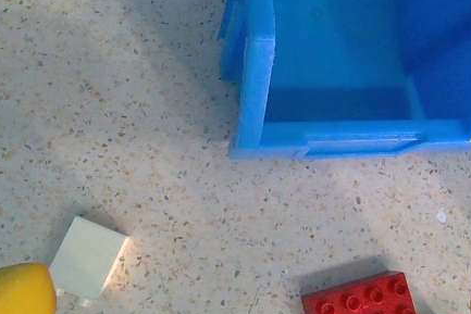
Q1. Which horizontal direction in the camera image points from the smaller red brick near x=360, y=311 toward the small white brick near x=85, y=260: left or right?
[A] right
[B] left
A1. [B] left

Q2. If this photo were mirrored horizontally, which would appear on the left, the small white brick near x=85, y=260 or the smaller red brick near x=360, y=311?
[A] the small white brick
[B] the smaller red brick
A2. [B] the smaller red brick

